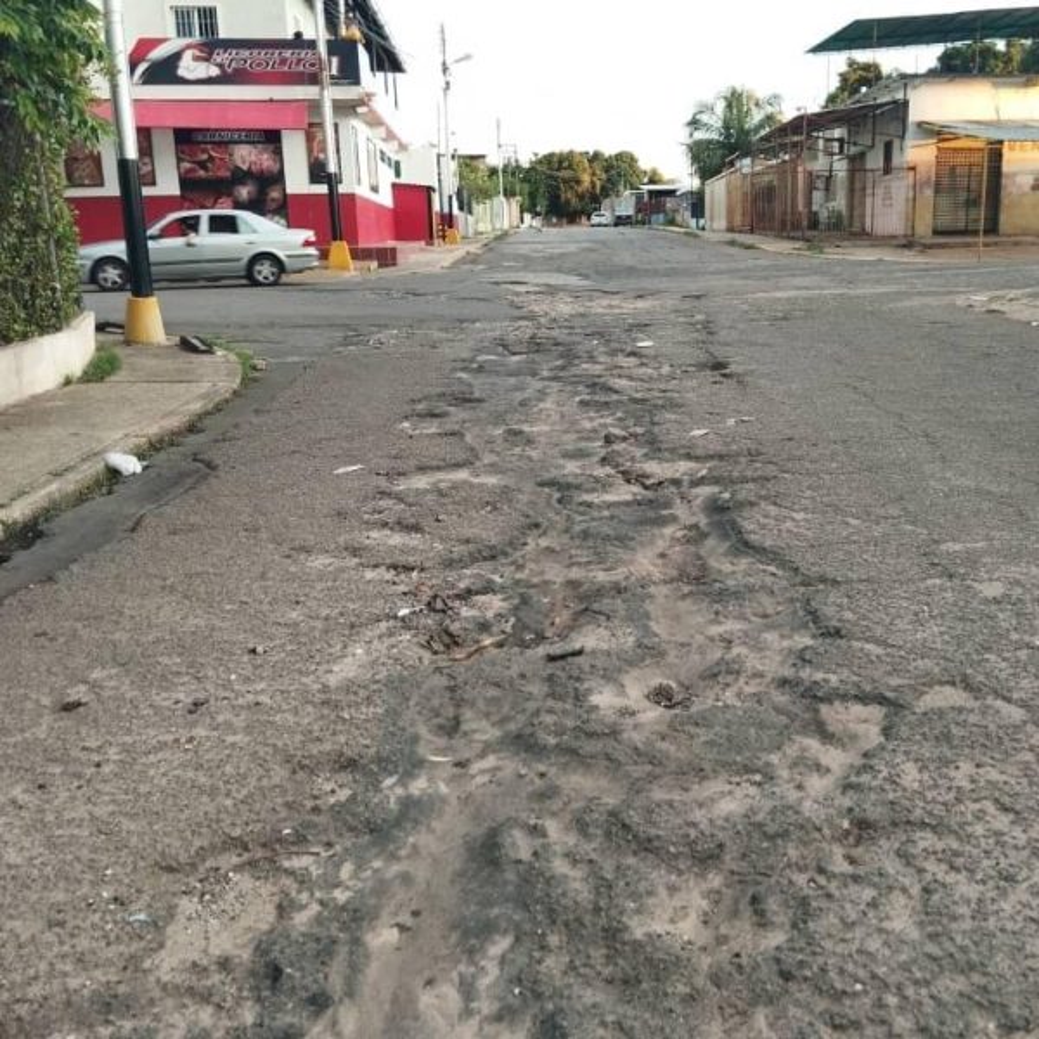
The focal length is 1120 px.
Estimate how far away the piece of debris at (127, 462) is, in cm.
651.6
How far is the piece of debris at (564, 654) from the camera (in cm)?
354.1
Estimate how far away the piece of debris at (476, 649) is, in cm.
362.7
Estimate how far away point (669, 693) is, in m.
3.236
